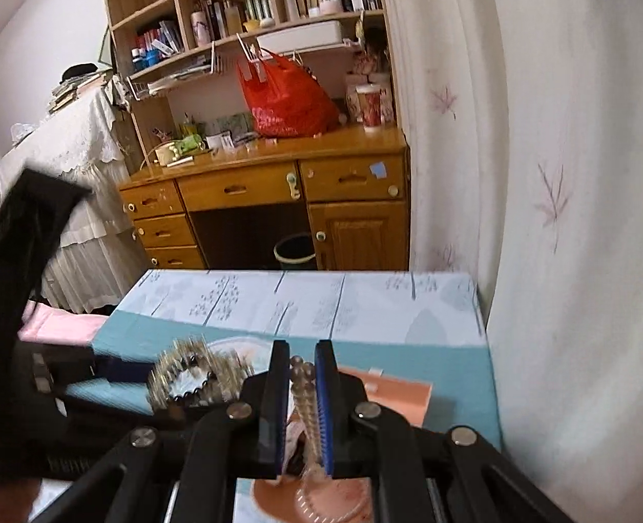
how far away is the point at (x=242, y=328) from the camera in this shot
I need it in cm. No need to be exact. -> It's 46 cm away.
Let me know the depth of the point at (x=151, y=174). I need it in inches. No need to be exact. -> Depth: 46 in.
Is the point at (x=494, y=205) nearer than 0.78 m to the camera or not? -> yep
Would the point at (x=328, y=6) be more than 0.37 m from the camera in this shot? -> yep
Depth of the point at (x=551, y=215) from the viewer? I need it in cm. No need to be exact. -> The point at (x=551, y=215) sits about 18 cm away.
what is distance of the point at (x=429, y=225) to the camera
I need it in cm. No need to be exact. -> Approximately 67 cm.
